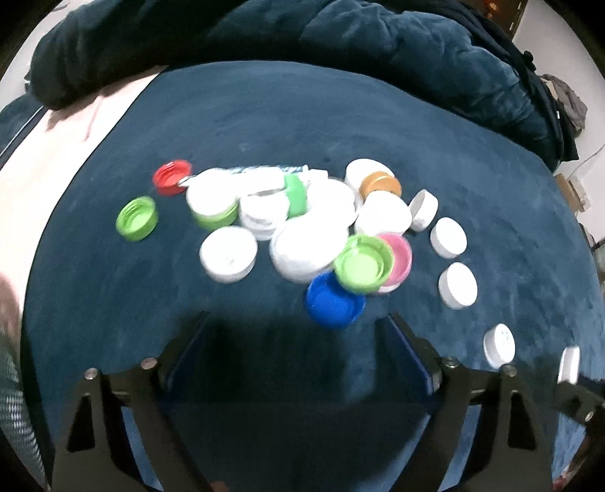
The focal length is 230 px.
**Question:** How far does the camera sit from the spot near 172,176, in centimeters?
**Answer:** 14.7 cm

**Question:** The spot at pixel 341,415 — depth, in centimeters?
**Answer:** 9.6 cm

**Question:** Estimate the distance between the camera and the blue cap near 334,301. [centimeters]
**Answer:** 11.9 cm

**Question:** So how far is the spot near 379,184 from the pink cap near 399,257, in centimeters?
**Answer:** 5.4 cm

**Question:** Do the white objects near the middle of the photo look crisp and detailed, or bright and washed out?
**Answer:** They look bright and washed out, with little surface detail.

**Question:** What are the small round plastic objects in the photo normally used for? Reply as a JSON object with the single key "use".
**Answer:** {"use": "closing bottles or other containers"}

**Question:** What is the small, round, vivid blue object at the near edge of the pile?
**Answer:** It is a plastic bottle cap.

